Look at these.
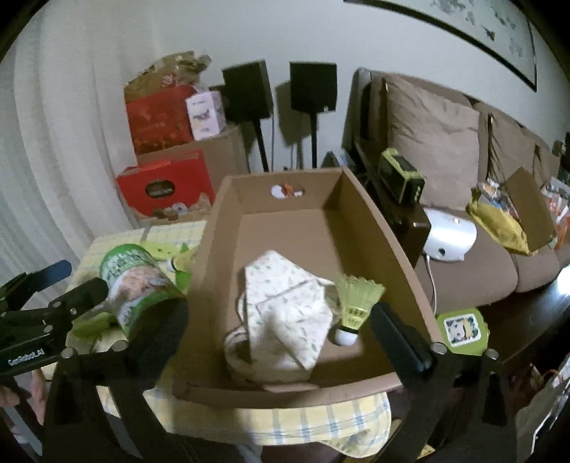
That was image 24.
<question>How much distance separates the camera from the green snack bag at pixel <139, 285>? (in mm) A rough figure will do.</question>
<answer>207</answer>
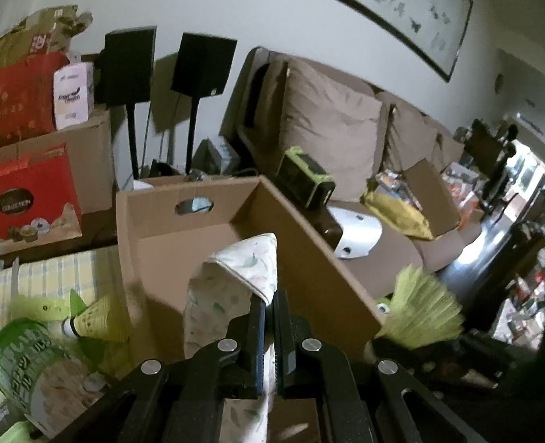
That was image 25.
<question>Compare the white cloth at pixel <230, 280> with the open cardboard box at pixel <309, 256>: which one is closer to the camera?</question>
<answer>white cloth</answer>
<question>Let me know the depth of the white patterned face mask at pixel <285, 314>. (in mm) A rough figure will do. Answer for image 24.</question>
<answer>249</answer>
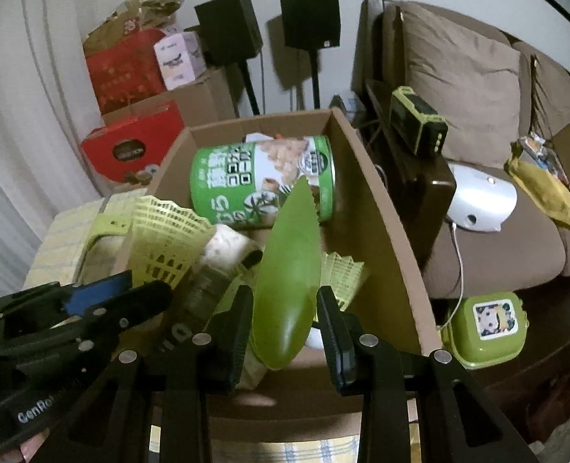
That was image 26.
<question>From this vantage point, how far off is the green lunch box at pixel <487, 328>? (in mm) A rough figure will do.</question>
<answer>427</answer>
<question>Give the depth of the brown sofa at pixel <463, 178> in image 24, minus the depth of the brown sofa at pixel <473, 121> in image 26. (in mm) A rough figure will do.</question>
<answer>101</answer>
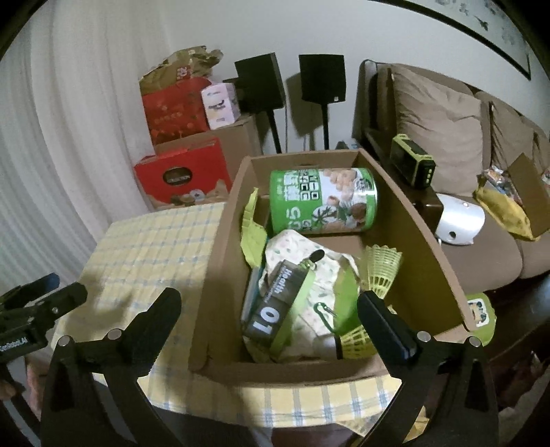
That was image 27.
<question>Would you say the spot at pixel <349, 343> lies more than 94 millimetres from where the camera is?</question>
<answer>yes</answer>
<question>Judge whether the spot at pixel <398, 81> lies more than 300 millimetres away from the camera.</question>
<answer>yes</answer>
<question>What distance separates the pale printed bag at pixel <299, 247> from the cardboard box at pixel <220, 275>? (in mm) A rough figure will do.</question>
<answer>119</answer>
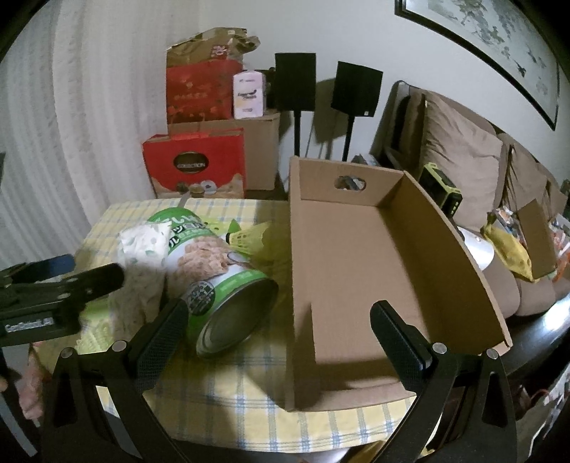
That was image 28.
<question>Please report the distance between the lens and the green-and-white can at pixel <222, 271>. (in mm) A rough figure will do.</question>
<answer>170</answer>
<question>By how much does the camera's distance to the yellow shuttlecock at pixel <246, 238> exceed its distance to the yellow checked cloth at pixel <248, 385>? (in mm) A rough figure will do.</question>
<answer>106</answer>
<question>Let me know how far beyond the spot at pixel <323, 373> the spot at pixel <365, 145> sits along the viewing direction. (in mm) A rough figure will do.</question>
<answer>808</answer>
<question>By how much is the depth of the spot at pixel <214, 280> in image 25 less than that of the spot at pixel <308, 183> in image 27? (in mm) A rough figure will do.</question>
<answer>149</answer>
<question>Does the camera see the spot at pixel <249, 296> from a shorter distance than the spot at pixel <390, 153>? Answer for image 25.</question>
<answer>yes</answer>
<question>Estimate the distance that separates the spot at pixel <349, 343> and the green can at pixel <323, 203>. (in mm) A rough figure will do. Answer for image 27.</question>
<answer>173</answer>
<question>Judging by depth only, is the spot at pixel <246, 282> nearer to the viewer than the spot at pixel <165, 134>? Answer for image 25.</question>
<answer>yes</answer>
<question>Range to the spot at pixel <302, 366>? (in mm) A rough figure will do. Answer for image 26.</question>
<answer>197</answer>
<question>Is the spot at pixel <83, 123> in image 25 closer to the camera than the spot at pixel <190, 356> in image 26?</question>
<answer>no</answer>
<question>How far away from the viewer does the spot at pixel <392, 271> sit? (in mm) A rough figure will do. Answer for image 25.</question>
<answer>755</answer>
